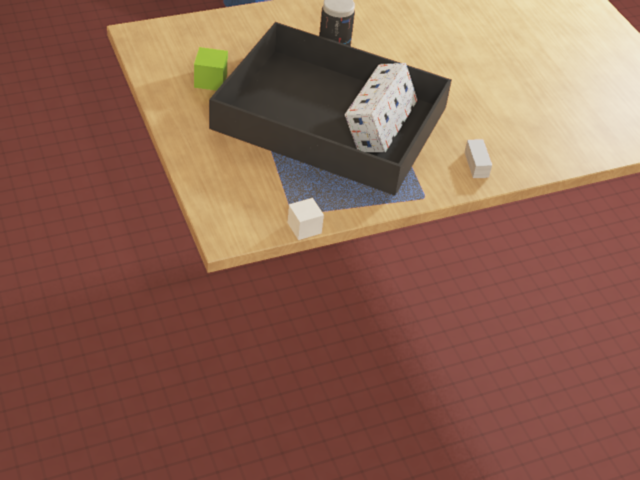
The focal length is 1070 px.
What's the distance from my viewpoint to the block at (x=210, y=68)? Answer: 2.2 meters.
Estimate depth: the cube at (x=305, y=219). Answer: 1.9 meters.
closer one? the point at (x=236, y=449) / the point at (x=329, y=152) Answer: The point at (x=329, y=152).
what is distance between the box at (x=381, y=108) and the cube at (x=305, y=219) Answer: 0.3 meters.
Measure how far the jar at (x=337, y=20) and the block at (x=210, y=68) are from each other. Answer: 0.3 meters.
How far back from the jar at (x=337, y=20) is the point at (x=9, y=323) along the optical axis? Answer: 0.6 meters.
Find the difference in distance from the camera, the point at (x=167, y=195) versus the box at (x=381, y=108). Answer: 1.2 meters.
